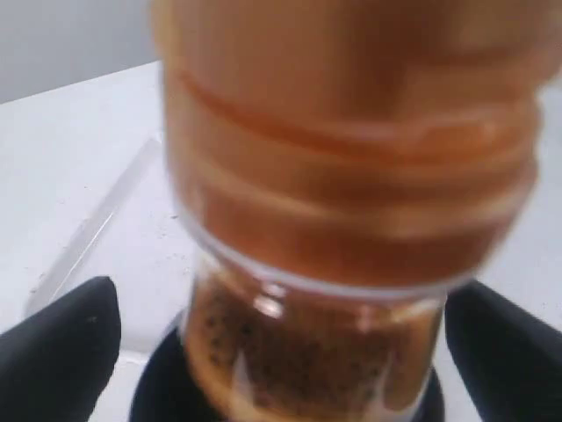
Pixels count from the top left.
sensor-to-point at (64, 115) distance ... 0.487 m
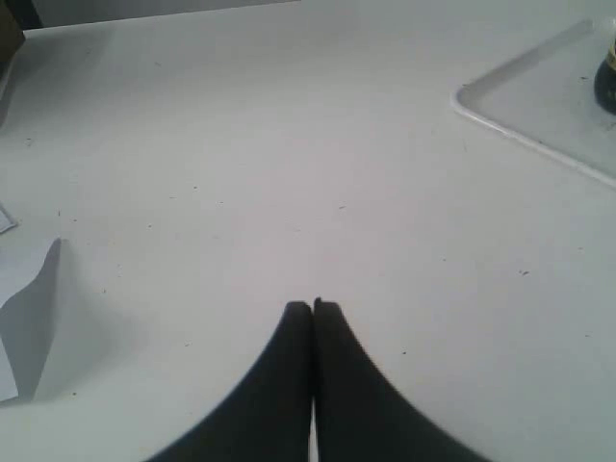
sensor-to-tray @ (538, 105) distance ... 0.420 m
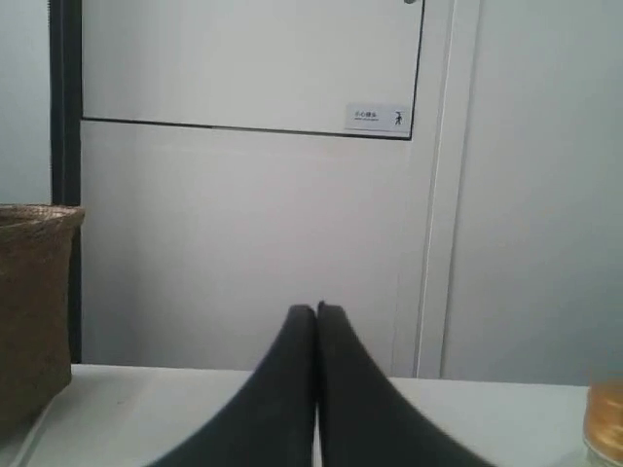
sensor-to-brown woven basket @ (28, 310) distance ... 0.541 m
